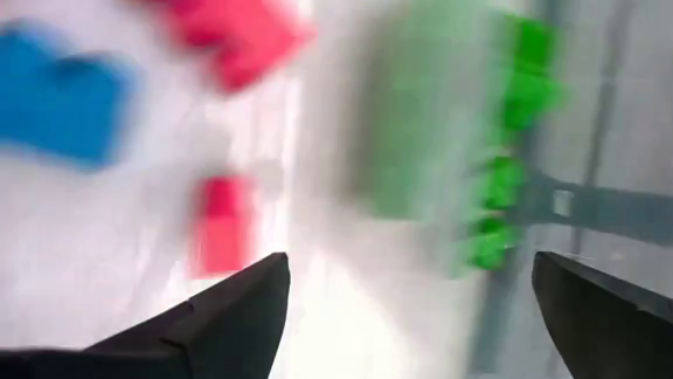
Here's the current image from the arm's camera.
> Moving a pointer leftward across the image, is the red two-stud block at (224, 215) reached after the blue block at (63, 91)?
no
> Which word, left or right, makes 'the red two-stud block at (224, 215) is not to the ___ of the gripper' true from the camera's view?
right
